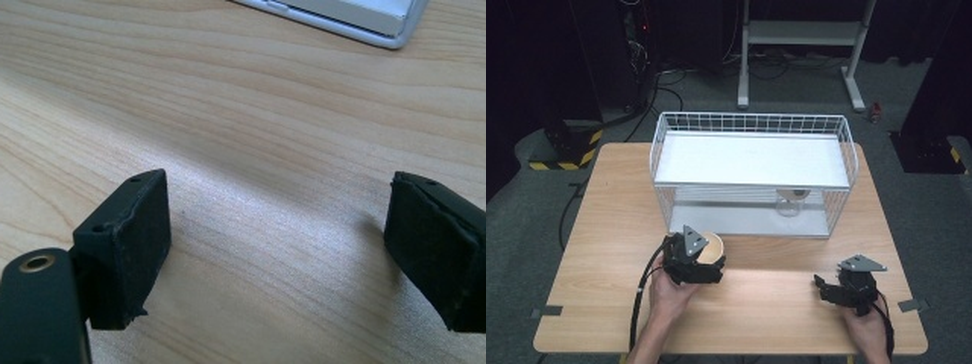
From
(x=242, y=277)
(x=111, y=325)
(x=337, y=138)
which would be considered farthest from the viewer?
(x=337, y=138)

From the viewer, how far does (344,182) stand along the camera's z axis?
0.11 metres

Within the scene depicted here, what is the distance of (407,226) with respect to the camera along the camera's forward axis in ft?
0.27

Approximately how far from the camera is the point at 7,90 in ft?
0.45

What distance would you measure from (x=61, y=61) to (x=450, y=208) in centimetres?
15.6

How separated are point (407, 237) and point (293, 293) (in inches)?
1.42

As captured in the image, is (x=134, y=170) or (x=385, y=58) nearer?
(x=134, y=170)

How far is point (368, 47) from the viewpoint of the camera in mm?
145

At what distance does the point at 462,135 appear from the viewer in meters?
0.12

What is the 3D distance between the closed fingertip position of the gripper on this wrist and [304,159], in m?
0.02

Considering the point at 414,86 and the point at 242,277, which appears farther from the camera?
the point at 414,86

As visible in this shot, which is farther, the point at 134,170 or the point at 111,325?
the point at 134,170

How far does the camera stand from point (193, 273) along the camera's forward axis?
0.330 feet

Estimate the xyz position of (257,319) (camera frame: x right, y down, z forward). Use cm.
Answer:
(0.4, 3.9, 9.4)

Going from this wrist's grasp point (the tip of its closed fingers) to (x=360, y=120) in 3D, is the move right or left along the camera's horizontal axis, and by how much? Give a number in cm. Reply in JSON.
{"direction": "right", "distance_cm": 3.4}

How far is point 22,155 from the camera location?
122 millimetres

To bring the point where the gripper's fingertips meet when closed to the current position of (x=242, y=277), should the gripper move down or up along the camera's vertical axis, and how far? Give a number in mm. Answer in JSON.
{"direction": "down", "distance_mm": 23}

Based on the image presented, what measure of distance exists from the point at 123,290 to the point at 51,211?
0.205ft

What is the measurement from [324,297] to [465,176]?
0.224 ft

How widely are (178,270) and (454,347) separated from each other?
0.08 m

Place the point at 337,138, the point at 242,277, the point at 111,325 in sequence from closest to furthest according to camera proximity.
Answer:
the point at 111,325, the point at 242,277, the point at 337,138

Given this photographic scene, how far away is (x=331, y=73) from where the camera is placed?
13.8 cm

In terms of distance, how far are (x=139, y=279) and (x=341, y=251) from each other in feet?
0.20

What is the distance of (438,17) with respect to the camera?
0.15 metres

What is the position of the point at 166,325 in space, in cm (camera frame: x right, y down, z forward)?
(-2.2, 4.1, 9.4)

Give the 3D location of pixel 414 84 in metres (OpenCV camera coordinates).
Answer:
(0.071, -0.041, 0.135)

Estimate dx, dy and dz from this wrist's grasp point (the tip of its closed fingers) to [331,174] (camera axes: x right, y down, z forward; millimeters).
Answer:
(20, -9, 4)
